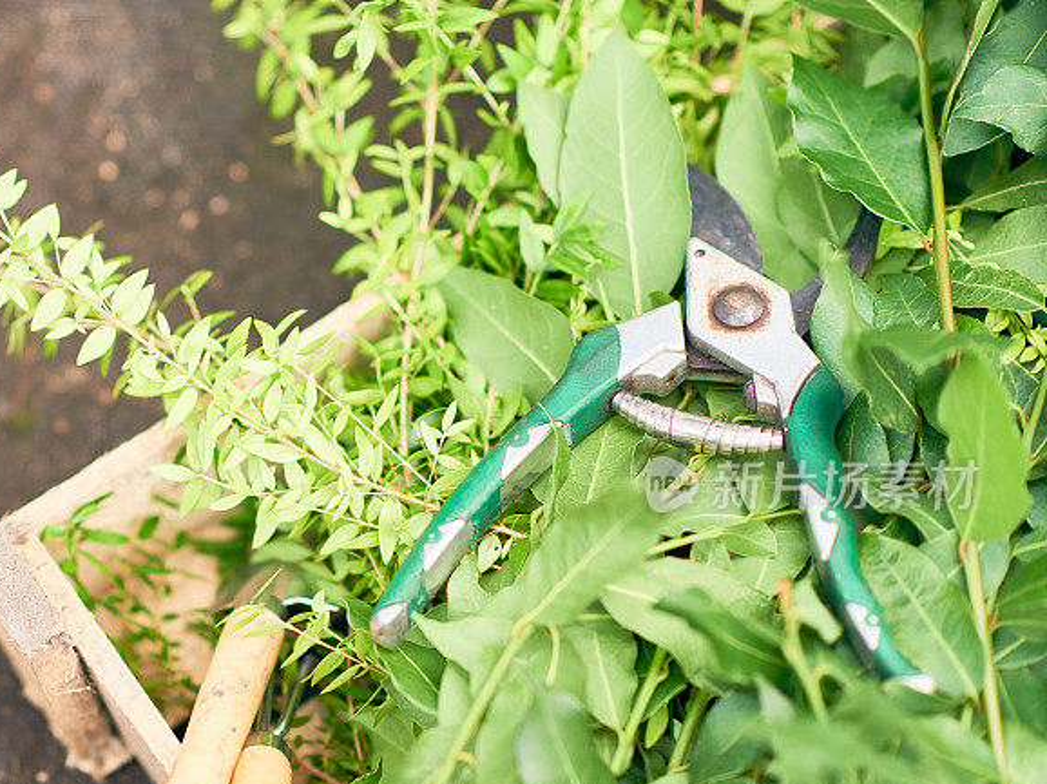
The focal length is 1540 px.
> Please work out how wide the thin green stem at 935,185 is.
roughly 0.4 centimeters
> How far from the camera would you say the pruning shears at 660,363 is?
50.6 centimeters.
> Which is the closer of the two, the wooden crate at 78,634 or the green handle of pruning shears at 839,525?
The green handle of pruning shears is nearer.
